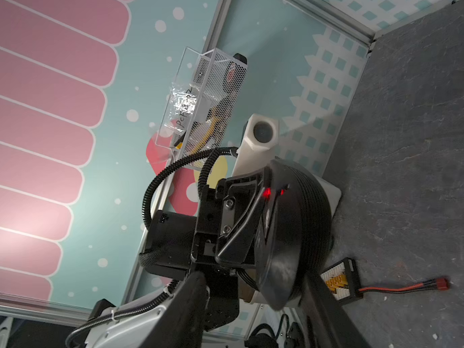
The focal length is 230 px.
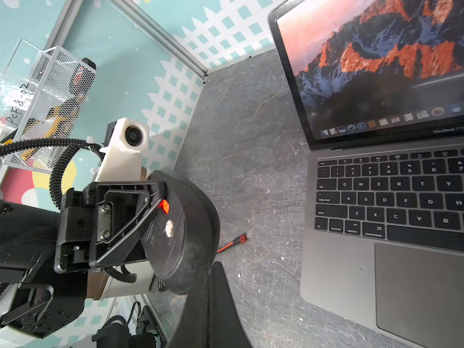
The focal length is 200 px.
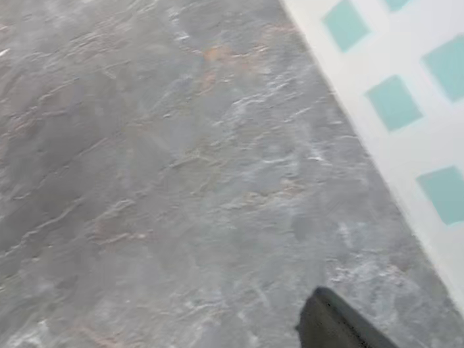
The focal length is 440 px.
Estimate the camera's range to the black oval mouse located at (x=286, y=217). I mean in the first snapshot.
Roughly 100 millimetres.
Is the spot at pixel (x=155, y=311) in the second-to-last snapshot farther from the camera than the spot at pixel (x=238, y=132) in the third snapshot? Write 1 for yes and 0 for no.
1
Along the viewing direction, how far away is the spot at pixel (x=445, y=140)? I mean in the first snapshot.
Roughly 327 millimetres.
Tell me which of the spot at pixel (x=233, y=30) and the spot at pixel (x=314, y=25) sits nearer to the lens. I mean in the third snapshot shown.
The spot at pixel (x=233, y=30).
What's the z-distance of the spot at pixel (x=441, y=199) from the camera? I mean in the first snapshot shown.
Roughly 313 millimetres.
